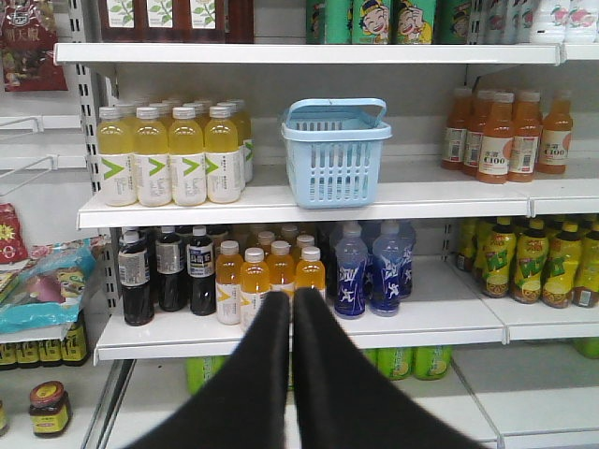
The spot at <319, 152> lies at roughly 82.5 cm from the camera.
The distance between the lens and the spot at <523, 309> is 109.6 cm.
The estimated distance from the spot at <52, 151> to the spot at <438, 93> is 98.1 cm.
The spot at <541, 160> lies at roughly 112.6 cm from the camera.
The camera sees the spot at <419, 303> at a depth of 112.3 cm.
